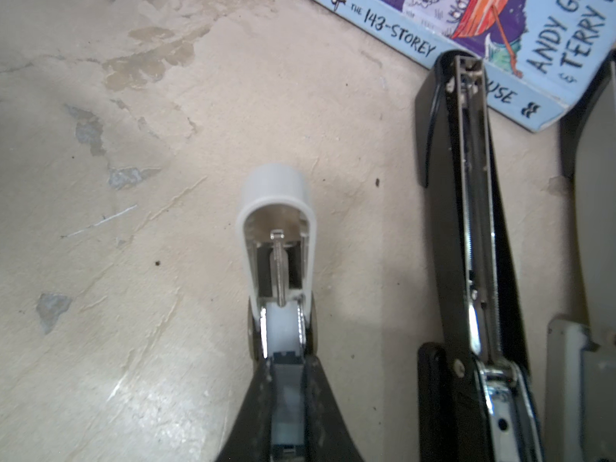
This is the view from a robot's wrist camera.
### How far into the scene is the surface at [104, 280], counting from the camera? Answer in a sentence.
The camera is separated from the surface at [104, 280] by 4.8 inches.

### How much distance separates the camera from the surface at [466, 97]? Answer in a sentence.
The depth of the surface at [466, 97] is 5.1 inches.

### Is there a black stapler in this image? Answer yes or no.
Yes.

